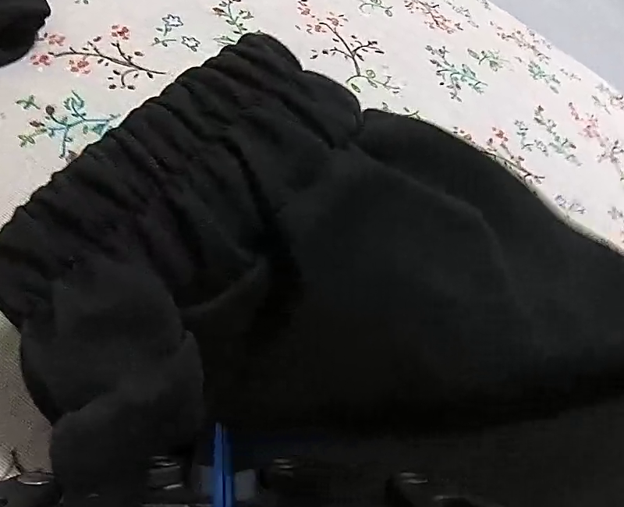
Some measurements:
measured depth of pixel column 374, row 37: 31.5cm
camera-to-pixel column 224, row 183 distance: 14.1cm
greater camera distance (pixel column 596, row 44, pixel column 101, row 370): pixel column 596, row 44
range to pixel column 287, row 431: 14.2cm
